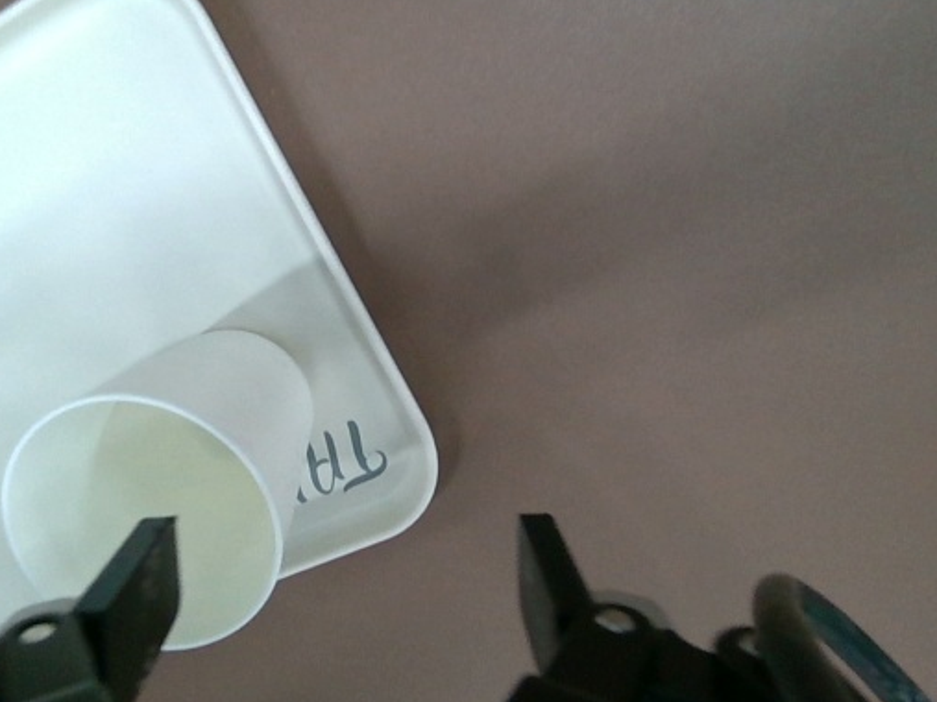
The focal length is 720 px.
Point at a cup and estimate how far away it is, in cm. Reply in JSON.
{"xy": [76, 479], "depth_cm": 21.7}
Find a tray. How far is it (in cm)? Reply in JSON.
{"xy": [67, 200], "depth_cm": 25.4}
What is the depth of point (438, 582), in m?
0.278
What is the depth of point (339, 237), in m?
0.249
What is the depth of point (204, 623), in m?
0.191
